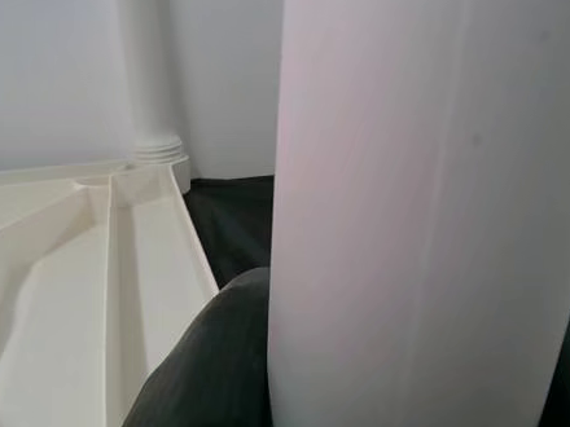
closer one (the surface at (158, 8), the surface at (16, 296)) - The surface at (16, 296).
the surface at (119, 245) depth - 36.8 centimetres.
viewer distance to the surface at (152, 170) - 51.2 centimetres.
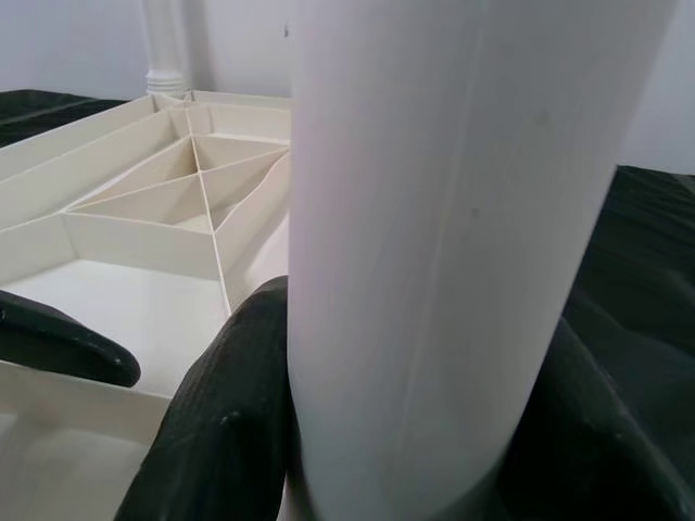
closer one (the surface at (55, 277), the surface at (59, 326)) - The surface at (59, 326).
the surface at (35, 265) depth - 28.2 centimetres.
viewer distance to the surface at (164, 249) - 27.5 centimetres.
